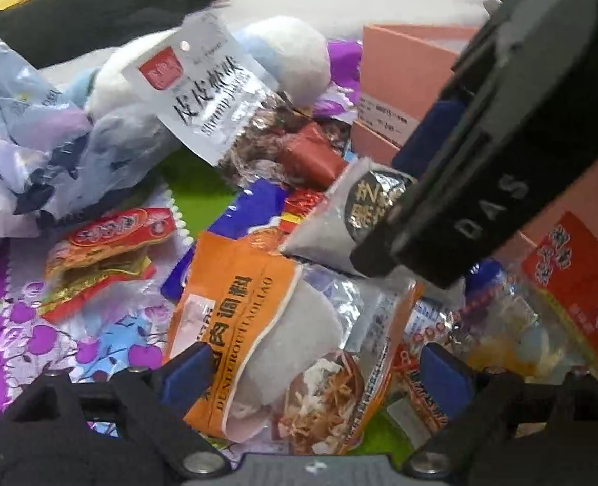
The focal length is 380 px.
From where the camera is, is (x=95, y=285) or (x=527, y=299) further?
(x=95, y=285)

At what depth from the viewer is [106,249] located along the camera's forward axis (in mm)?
218

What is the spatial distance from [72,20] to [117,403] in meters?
0.621

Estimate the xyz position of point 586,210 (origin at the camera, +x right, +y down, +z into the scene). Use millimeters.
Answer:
(150, -19, 160)

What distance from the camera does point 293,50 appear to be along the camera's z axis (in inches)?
12.23

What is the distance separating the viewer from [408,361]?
16.1 cm

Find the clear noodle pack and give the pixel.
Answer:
[324,399]

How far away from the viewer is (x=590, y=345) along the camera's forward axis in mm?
161

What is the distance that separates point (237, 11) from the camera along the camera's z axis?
25.12 inches

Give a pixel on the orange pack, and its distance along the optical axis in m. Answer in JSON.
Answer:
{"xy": [237, 307], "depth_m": 0.163}

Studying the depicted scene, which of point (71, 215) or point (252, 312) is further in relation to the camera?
point (71, 215)

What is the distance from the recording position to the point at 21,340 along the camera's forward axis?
0.580 ft

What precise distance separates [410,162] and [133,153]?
18.2 cm

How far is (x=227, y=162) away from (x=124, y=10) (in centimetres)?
48.3

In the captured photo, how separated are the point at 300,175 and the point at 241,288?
0.118 metres

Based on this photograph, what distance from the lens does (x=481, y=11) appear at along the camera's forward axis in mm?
807

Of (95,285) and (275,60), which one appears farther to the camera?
(275,60)

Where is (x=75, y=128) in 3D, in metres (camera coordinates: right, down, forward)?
(-0.194, -0.100, 0.282)

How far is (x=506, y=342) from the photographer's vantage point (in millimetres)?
166
